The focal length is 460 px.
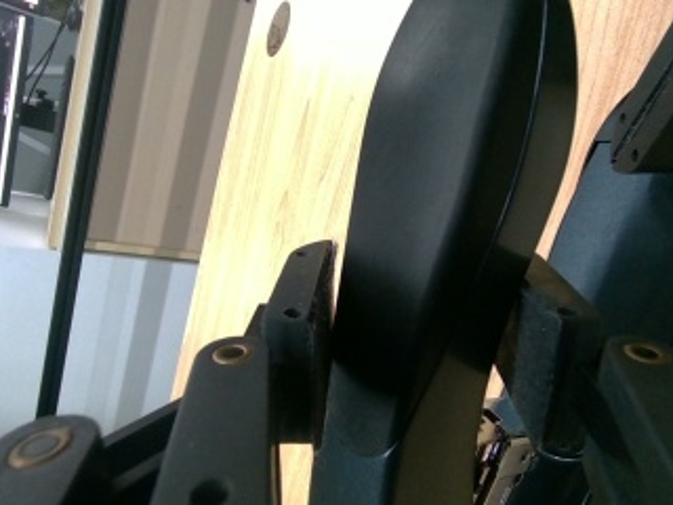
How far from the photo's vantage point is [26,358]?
1.290 meters

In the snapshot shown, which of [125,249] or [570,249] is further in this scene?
[125,249]

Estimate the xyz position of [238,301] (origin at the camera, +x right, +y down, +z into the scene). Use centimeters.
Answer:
(-8.8, 4.5, 41.8)

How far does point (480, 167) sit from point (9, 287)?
1.481m

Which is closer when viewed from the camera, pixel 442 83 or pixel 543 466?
pixel 442 83

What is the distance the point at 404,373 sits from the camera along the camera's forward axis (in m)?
0.068

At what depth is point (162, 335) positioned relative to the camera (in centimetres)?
145.5

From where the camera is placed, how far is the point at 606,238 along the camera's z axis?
0.432 feet

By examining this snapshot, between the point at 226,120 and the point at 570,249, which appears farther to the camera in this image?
the point at 226,120

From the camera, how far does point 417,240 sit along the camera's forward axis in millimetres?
65

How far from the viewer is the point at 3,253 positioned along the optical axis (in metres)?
1.230

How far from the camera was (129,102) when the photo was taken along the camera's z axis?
1.367 metres

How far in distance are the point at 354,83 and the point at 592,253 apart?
0.203m

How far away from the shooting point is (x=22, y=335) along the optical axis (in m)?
1.277

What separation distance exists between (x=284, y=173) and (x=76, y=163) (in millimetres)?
853

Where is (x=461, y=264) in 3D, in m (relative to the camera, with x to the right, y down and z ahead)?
(0.017, 0.002, 0.063)

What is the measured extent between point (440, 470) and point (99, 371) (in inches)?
59.94

